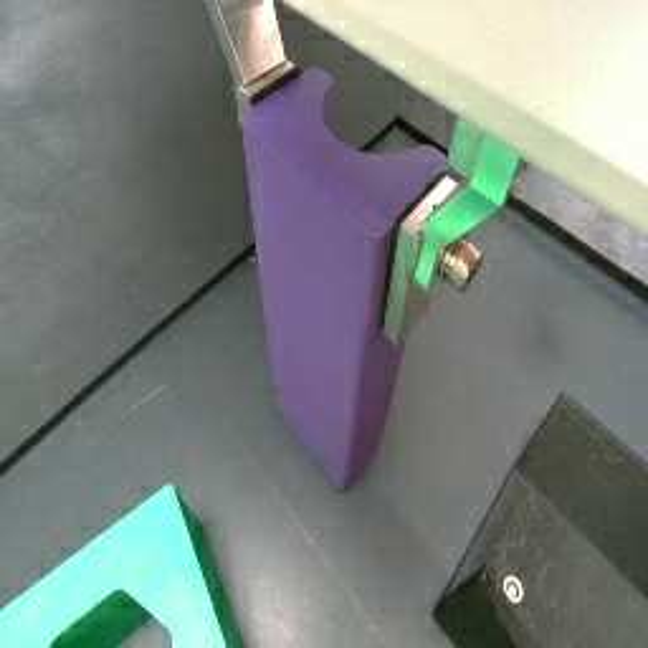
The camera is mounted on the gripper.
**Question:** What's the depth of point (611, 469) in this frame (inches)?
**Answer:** ~7.7 in

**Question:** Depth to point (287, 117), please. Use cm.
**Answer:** ~13.0 cm

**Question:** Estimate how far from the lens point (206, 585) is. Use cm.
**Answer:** ~15.9 cm

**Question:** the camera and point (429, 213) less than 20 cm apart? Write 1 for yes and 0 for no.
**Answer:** 1

